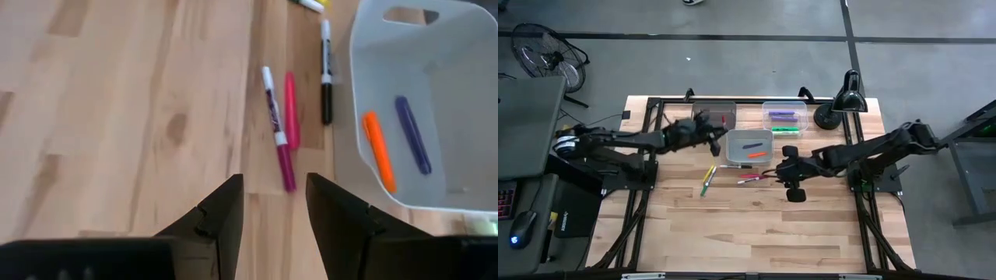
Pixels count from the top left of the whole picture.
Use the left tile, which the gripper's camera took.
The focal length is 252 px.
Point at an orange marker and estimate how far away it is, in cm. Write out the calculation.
Location: (379, 151)
Edge pixels: (367, 112), (392, 193)
Size in pixels = sqrt((392 - 367)^2 + (193 - 112)^2) = 85 px
Real size ≈ 8.8 cm
Distance = focal length * real size / size in pixels = 252 * 8.8 / 85 = 26.1 cm
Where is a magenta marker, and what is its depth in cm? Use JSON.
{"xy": [278, 133], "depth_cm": 25.2}
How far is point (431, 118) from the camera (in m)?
0.287
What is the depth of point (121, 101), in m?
0.250
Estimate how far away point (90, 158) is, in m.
0.230
